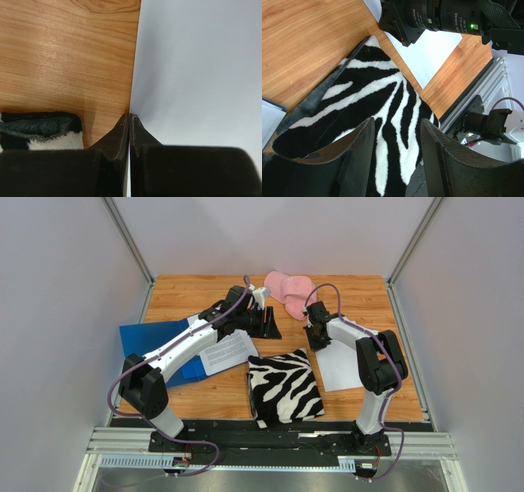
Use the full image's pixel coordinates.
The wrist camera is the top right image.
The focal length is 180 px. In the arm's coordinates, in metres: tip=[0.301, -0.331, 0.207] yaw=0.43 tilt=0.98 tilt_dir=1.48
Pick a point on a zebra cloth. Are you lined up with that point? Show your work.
Zebra cloth: pixel (385, 86)
Where the gripper would land, going straight down: (339, 107)
Gap right in the image ≈ 0.079 m
Gap up in the image ≈ 0.032 m
Image right, in the arm's axes = (cos(yaw), sin(yaw)) = (cos(0.43), sin(0.43)) = (0.909, 0.417)
Image up, in the arm's axes = (-sin(yaw), cos(yaw)) = (-0.417, 0.909)
Move = gap right · image right + gap up · image up = 0.079 · (0.909, 0.417) + 0.032 · (-0.417, 0.909) = (0.058, 0.062) m
Goal = tip + move = (0.301, -0.331) + (0.058, 0.062) = (0.359, -0.269) m
Distance to move = √(0.058² + 0.062²) = 0.085 m
Lined up (within 0.02 m)? 0.085 ≥ 0.02, so no
